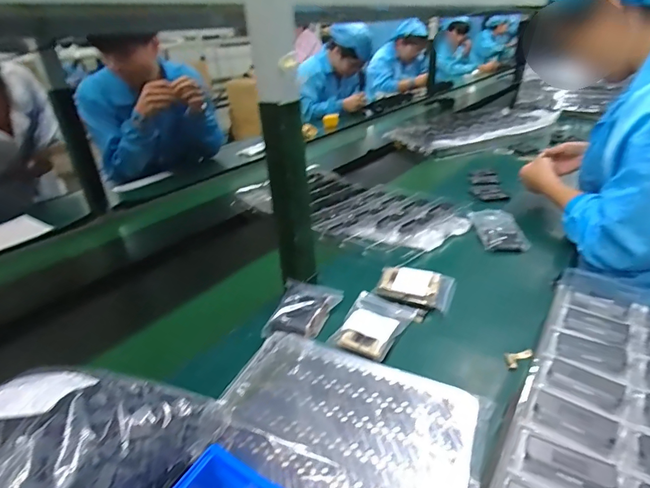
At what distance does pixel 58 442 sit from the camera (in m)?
0.312

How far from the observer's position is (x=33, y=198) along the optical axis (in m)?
1.317

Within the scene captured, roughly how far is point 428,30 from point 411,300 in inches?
93.98

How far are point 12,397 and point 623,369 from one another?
64.8 cm

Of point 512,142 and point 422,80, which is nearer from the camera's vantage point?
point 512,142

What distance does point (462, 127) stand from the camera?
4.784ft

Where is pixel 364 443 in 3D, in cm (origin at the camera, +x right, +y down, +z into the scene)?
(4.0, 20.0, 39.7)

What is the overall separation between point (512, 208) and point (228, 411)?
75.9 centimetres

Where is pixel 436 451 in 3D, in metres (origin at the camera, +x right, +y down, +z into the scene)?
(0.108, 0.202, 0.387)

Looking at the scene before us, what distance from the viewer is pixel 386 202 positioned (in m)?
0.943

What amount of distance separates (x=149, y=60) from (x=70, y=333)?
3.153 ft

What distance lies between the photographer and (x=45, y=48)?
900mm

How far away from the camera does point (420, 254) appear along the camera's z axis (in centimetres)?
72.4

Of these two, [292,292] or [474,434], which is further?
[292,292]

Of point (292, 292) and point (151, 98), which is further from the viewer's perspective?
point (151, 98)

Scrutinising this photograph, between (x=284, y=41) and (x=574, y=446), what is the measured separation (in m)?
0.557

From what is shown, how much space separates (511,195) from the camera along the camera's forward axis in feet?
3.183

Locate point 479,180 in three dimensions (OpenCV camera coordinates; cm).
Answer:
(41.4, -17.2, 106.6)

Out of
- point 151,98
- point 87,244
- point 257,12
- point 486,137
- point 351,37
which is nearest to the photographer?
point 257,12

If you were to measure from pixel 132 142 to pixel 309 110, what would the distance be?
1.108m

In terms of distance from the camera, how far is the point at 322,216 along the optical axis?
898 millimetres

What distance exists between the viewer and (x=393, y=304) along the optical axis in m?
0.602

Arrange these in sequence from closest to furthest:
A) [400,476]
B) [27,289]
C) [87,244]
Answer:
1. [400,476]
2. [27,289]
3. [87,244]
